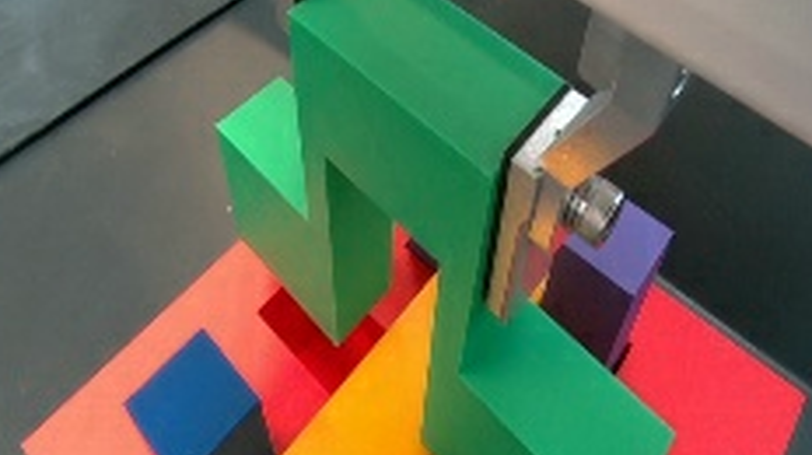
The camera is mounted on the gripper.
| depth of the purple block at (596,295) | 7.6 inches |
